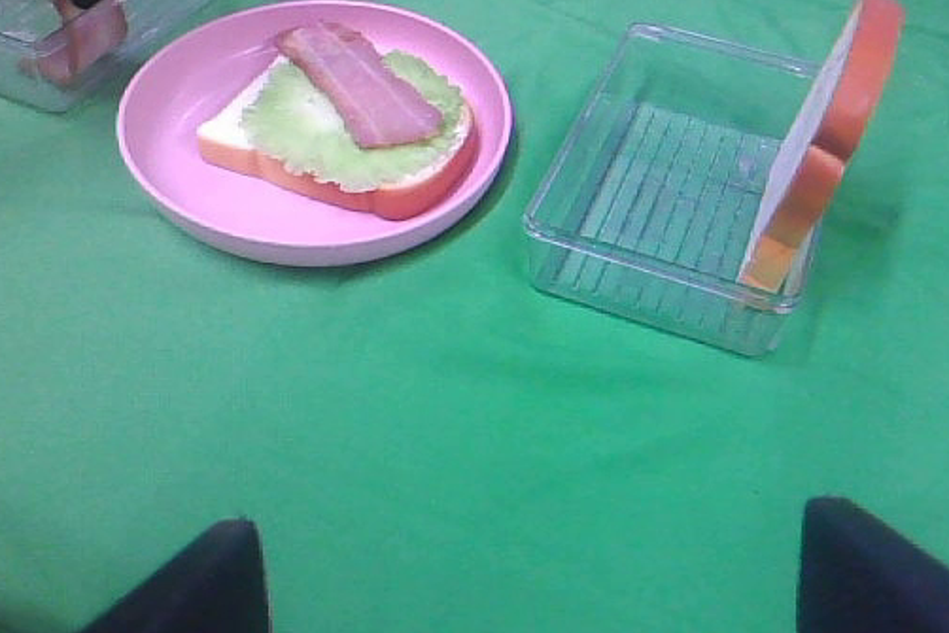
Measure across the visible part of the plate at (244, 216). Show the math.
Actual size: about 20.2 cm
Edge pixels: (118, 133), (509, 133)
Apparent size = 509 - 118 = 391 px
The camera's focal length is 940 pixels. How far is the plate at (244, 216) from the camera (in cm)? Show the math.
Distance from the camera = focal length * actual size / apparent size = 940 * 20.2 / 391 = 48.6 cm
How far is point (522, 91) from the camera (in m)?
0.58
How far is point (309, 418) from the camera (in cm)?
41.3
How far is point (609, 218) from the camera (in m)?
0.51
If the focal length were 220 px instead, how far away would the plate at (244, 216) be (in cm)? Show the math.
Distance from the camera = focal length * actual size / apparent size = 220 * 20.2 / 391 = 11.4 cm
